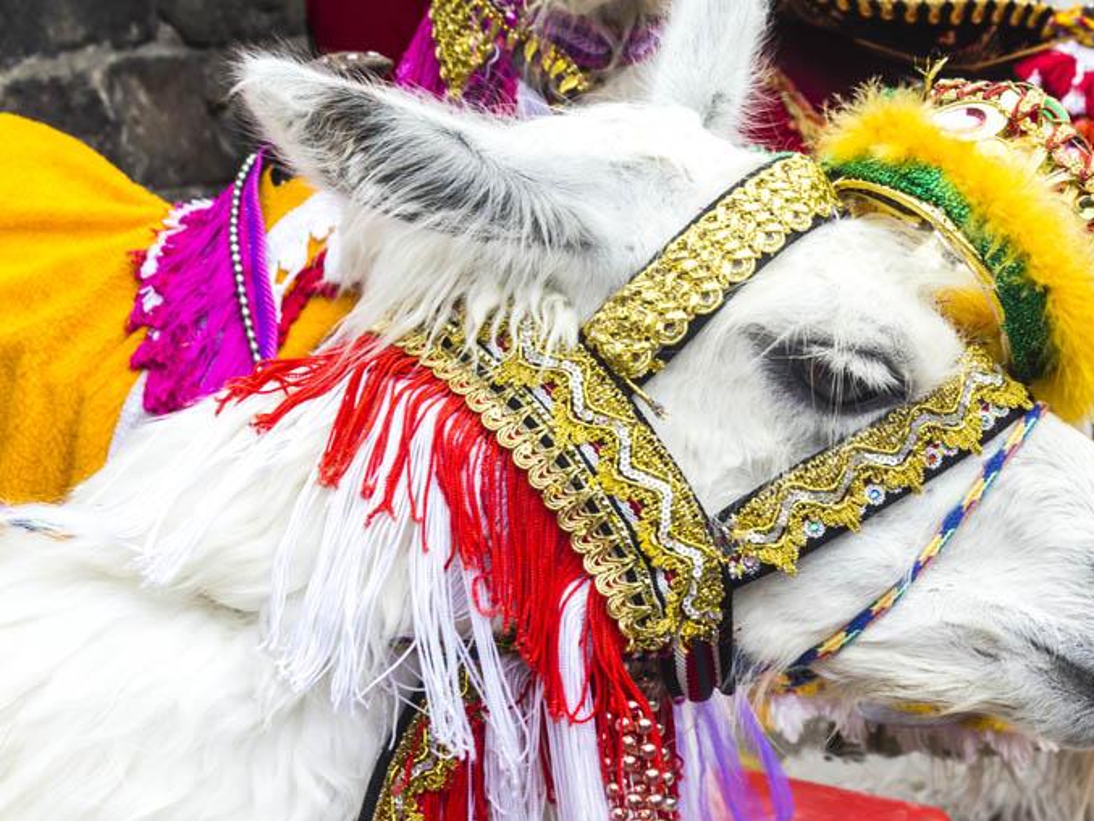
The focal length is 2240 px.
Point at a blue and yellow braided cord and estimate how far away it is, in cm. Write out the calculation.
Position in the image: (921, 563)
Opposite edges: (792, 689), (1044, 408)
Span in pixels = √((1044 - 792)² + (689 - 408)²) = 377 px
True span ≈ 14.7 cm
Depth = focal length × true span / span in pixels = 2240 × 14.7 / 377 = 87.3 cm
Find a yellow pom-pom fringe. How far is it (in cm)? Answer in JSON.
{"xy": [1026, 225], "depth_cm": 87.2}
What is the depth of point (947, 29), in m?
1.230
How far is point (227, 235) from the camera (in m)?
1.107
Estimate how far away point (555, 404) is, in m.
0.843
